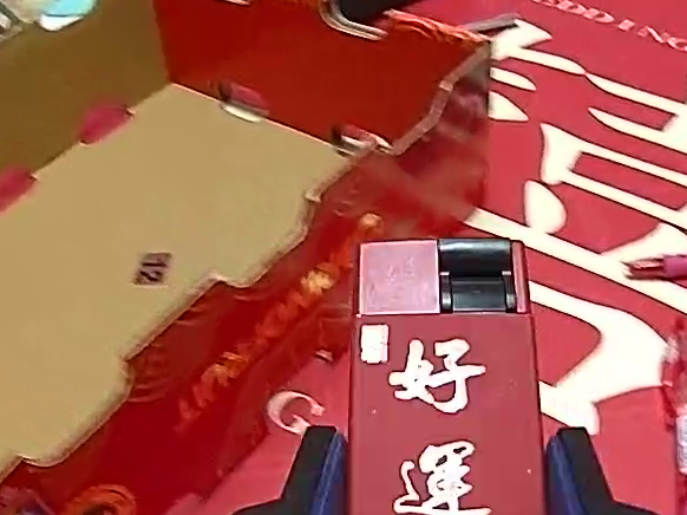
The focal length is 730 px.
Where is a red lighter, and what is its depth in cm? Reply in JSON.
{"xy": [445, 382], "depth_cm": 12.5}
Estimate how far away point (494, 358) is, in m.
0.127
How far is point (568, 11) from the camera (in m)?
0.529
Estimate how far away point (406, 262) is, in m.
0.137
